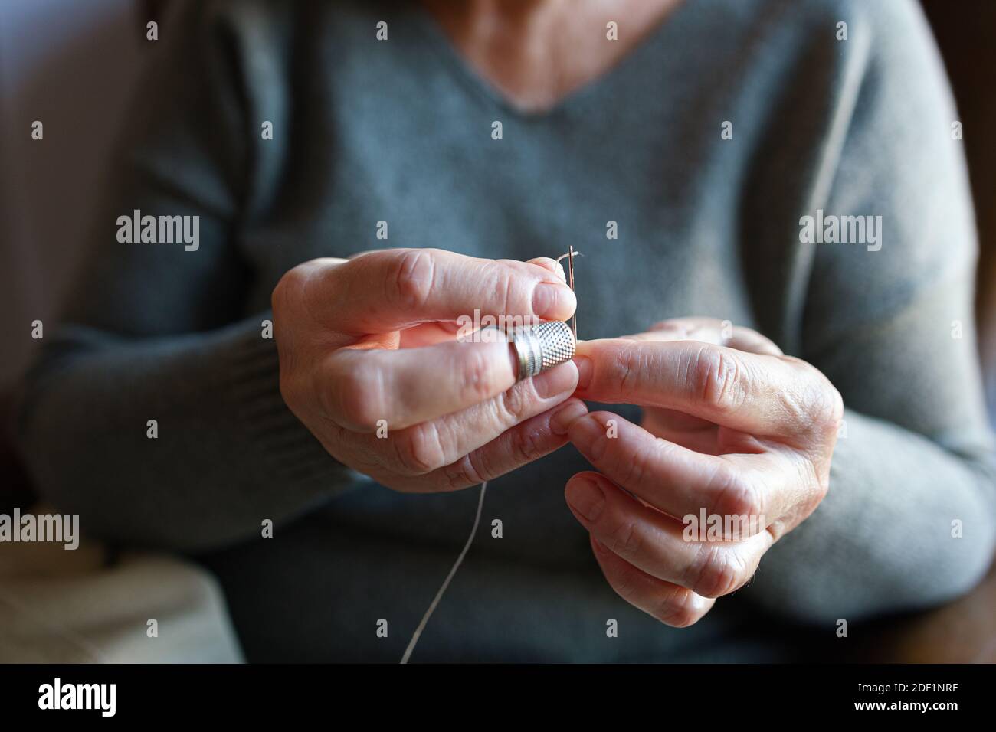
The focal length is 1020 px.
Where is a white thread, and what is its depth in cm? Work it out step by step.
Position in the image: (447, 578)
Opposite edges: (405, 661), (487, 482)
Span in the image = √((487 − 405)² + (661 − 482)²) = 197 px
Real span ≈ 8.4 cm
Distance from the camera = focal length × real span ÷ span in the image = 1020 × 8.4 ÷ 197 = 43.5 cm
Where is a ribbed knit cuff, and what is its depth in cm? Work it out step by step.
Position in the image: (277, 416)
Opposite edges: (239, 325), (329, 490)
Span in the image = √((329 − 239)² + (490 − 325)²) = 188 px
Real span ≈ 7.1 cm
Distance from the camera = focal length × real span ÷ span in the image = 1020 × 7.1 ÷ 188 = 38.5 cm
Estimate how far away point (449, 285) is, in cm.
30.1
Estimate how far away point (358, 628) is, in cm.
44.0
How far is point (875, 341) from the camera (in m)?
0.426
